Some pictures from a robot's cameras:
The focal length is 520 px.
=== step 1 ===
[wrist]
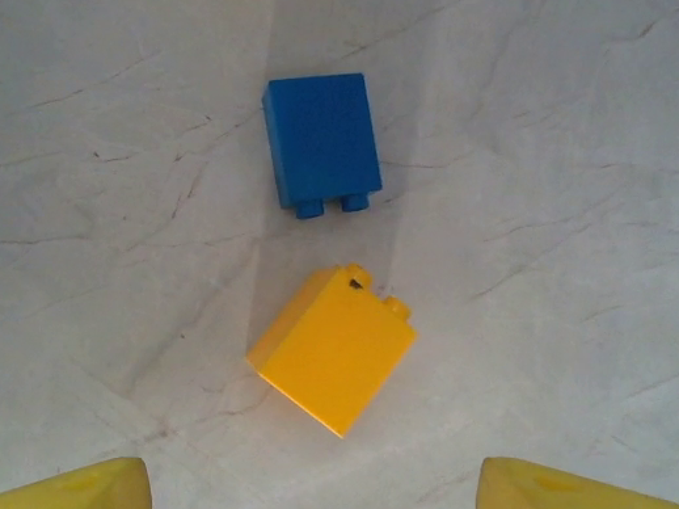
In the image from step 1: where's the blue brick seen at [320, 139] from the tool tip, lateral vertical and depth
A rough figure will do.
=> Right by 0 centimeters, then up by 4 centimeters, then forward by 10 centimeters.
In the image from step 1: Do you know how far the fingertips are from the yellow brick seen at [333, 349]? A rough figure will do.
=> ~6 centimeters.
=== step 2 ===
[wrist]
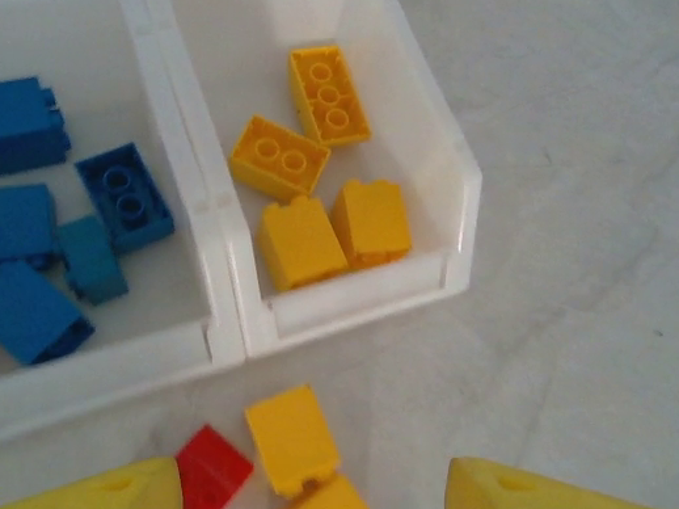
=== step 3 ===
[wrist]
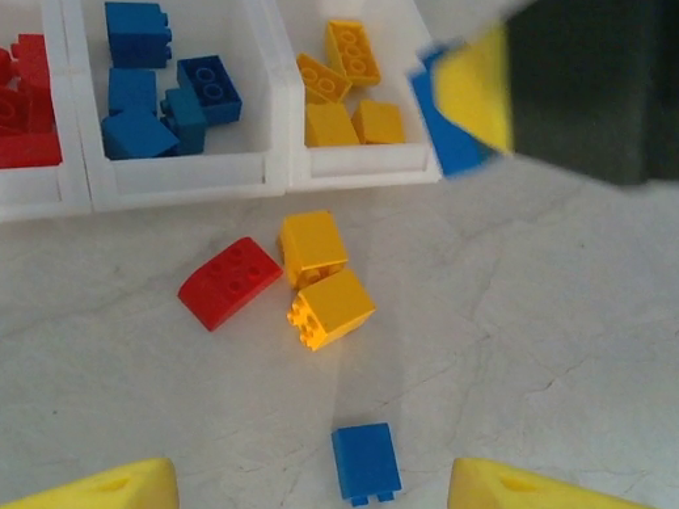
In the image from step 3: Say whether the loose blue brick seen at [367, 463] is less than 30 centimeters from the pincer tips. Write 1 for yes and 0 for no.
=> 1
